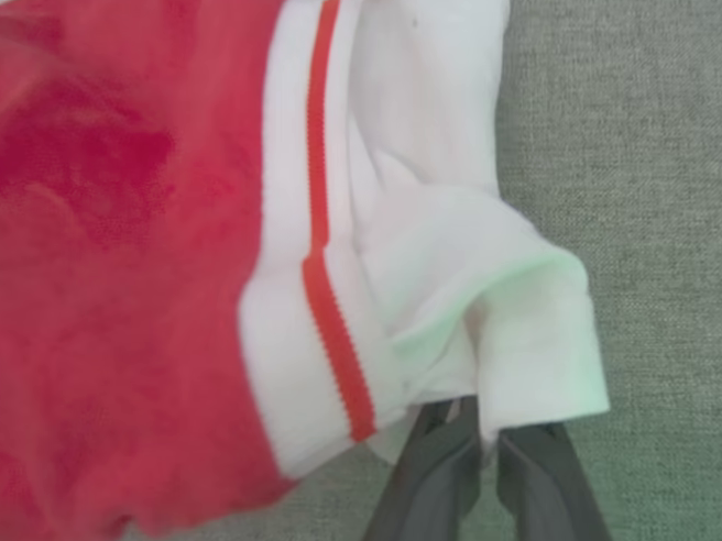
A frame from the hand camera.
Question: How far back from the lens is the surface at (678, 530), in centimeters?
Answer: 11.1 cm.

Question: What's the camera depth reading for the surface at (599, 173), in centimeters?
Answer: 13.3 cm.

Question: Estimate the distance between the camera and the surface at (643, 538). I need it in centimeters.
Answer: 11.3 cm.

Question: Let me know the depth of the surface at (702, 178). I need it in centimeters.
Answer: 12.6 cm.

